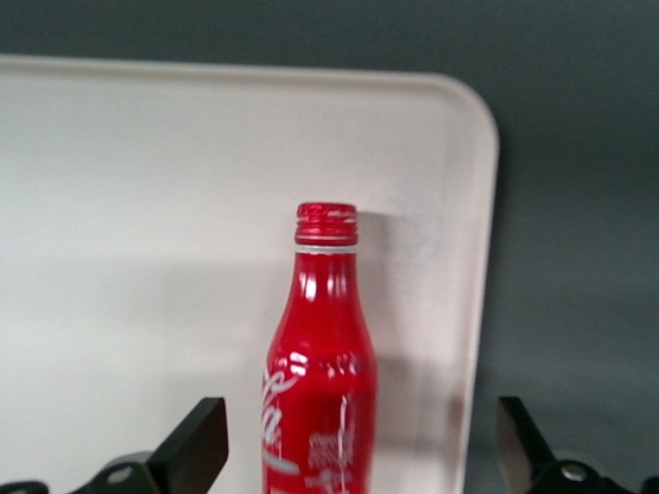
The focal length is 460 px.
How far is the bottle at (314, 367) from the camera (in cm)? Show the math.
Actual span ≈ 4.8 cm
Endpoints: (267, 366), (376, 370)
Span in pixels = √((376 - 267)² + (370 - 366)²) = 109 px
Distance = focal length · actual span / span in pixels = 460 · 4.8 / 109 = 20.3 cm
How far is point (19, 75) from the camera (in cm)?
26.2
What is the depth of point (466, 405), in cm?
23.2
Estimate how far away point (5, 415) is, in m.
0.270
